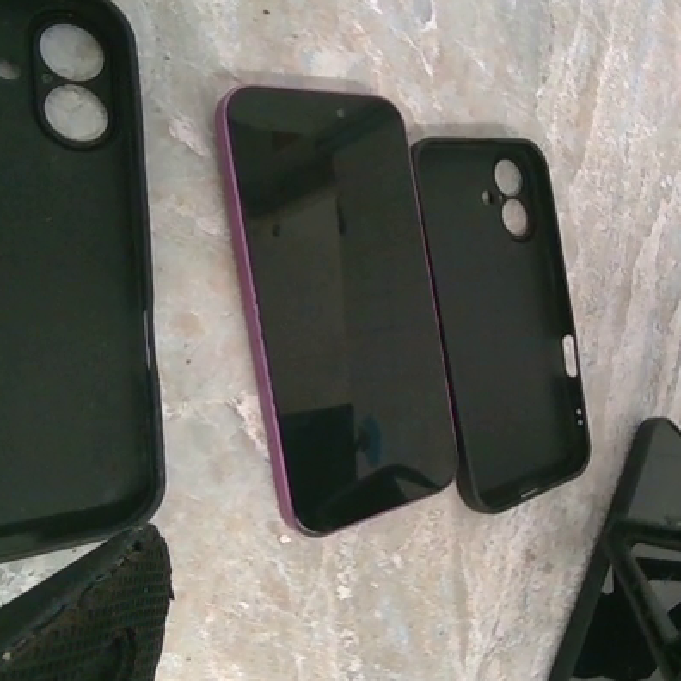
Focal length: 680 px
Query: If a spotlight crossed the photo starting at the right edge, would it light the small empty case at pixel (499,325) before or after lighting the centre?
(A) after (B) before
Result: (B) before
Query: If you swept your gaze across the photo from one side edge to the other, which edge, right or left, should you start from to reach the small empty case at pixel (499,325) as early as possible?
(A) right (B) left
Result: (A) right
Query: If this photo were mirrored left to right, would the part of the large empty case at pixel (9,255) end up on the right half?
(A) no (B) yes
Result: (B) yes
